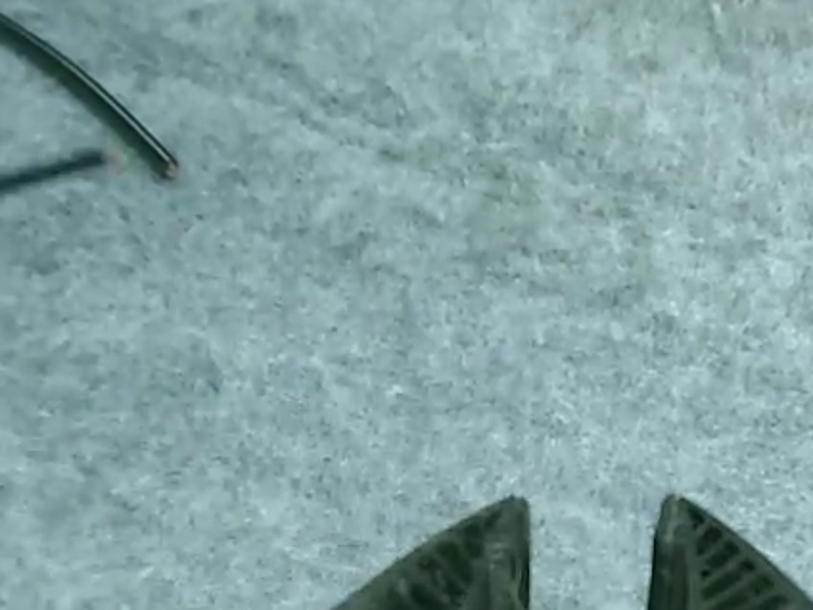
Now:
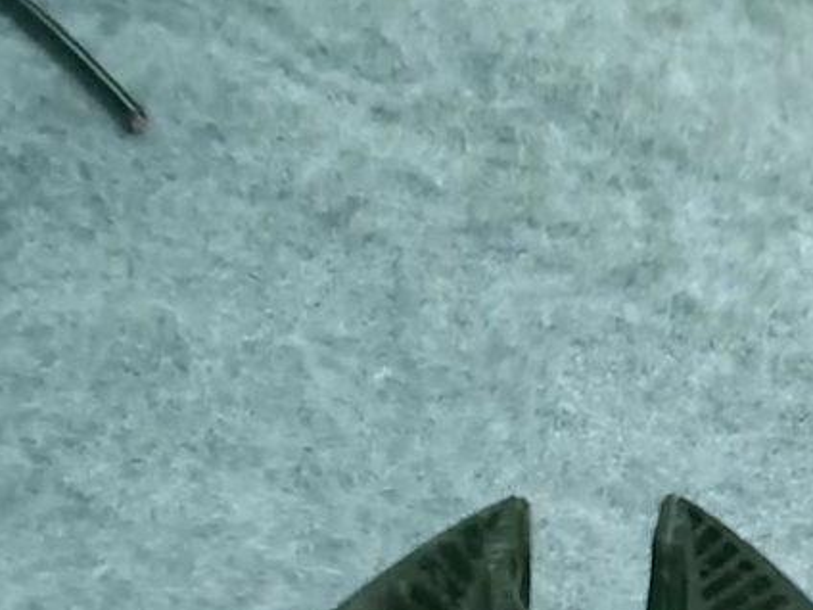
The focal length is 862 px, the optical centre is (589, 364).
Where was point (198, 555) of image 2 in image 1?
[231, 556]
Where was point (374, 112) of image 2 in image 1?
[382, 154]
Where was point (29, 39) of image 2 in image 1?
[73, 97]
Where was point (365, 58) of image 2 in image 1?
[372, 106]
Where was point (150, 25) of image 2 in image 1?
[180, 82]
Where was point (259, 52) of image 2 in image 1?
[277, 103]
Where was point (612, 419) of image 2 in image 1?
[602, 427]
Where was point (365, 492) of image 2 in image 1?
[380, 497]
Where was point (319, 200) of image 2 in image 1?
[334, 235]
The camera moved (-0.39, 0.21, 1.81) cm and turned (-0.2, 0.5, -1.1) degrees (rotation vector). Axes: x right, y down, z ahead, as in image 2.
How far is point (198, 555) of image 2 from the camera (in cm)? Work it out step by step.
In image 1: (231, 556)
Lens distortion: small
With the camera's turn undone = (231, 556) rotated by (0.2, -0.5, 1.1) degrees = (219, 547)
Disparity in x = 219 - 198 = 21 px
Pixels from centre = 219 - 589 = -370 px
Depth = (focal length · move right - pixels from centre · move ahead) / disparity = (862 · (-0.39) - (-370) · 1.81) / 21 = (-336.18 - (-669.7)) / 21 = 333.52 / 21 = 15.9 cm
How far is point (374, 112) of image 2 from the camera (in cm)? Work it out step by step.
In image 1: (382, 154)
Lens distortion: small
With the camera's turn undone = (382, 154) rotated by (0.2, -0.5, 1.1) degrees = (378, 146)
Disparity in y = 146 - 112 = 34 px
Pixels from centre = 146 - 364 = -218 px
Depth = (focal length · move down - pixels from centre · move ahead) / disparity = (862 · 0.21 - (-218) · 1.81) / 34 = (181.02 - (-394.58)) / 34 = 575.6 / 34 = 16.9 cm
